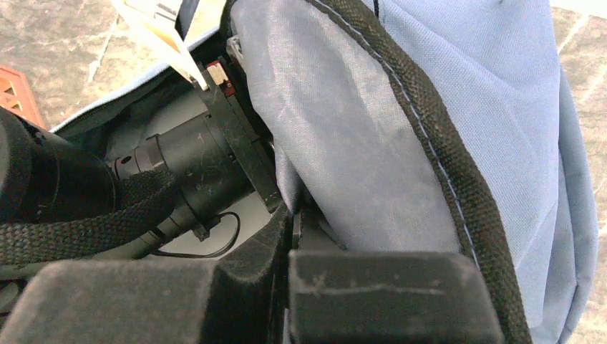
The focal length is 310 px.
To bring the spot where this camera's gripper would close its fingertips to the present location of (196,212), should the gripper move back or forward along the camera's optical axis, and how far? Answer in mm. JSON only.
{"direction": "forward", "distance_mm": 21}

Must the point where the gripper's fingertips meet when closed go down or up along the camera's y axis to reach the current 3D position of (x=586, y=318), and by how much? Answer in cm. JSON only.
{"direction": "down", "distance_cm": 11.6}

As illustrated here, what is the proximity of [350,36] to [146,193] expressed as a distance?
0.406ft

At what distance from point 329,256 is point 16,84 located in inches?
19.36

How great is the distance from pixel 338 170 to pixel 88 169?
0.117m

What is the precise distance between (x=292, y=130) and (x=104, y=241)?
90 mm

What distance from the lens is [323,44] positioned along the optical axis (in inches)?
4.11

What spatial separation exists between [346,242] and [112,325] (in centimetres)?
8.7

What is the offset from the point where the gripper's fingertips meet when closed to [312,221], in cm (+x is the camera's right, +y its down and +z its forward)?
(0.7, 0.0, -3.6)

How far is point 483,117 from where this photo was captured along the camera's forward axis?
0.133 meters

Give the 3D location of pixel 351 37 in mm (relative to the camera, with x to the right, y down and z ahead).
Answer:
(14, -43, 100)

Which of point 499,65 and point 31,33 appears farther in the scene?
point 31,33

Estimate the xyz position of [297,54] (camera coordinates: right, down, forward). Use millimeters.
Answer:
(-4, -40, 106)

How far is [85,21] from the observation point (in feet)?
1.238

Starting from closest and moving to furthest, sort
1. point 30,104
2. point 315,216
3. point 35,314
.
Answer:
point 35,314 → point 315,216 → point 30,104

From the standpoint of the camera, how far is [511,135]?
0.453 ft

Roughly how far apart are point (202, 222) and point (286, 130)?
94mm

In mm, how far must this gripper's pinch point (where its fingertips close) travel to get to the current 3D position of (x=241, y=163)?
38

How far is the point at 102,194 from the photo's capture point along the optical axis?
144mm

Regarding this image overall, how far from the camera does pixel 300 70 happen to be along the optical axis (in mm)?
107

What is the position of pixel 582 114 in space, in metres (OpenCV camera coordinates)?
(0.265, -0.054, 0.298)

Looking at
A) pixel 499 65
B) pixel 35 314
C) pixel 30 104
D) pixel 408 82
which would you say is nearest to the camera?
pixel 35 314

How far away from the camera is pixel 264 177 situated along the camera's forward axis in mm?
161

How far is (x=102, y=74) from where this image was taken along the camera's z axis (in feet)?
1.204

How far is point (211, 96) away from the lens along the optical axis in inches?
6.04

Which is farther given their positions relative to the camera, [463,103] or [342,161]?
[463,103]

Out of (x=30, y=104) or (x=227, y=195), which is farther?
(x=30, y=104)
